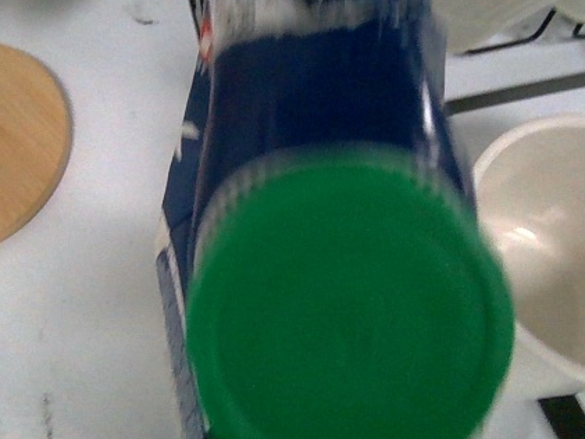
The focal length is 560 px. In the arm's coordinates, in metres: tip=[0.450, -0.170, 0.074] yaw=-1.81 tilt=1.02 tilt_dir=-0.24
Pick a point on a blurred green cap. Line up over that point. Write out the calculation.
Blurred green cap: at (349, 331)
Going straight down, the gripper lands at: (301, 330)
Error right in the picture: about 0.000 m
Error up in the picture: about -0.013 m
Picture right, in the arm's axes = (cos(yaw), sin(yaw)) = (cos(-1.81), sin(-1.81)) = (-0.237, -0.972)
Picture up, in the arm's axes = (-sin(yaw), cos(yaw)) = (0.972, -0.237)
Move = error right * picture right + error up * picture up = 0.000 * (-0.237, -0.972) + (-0.013) * (0.972, -0.237) = (-0.013, 0.003) m
Target = tip + move = (0.450, -0.170) + (-0.013, 0.003) = (0.437, -0.167) m
Distance to move = sqrt((-0.013)^2 + 0.003^2) = 0.013 m
Lined up before the move (within 0.02 m)? 0.013 < 0.02, so yes
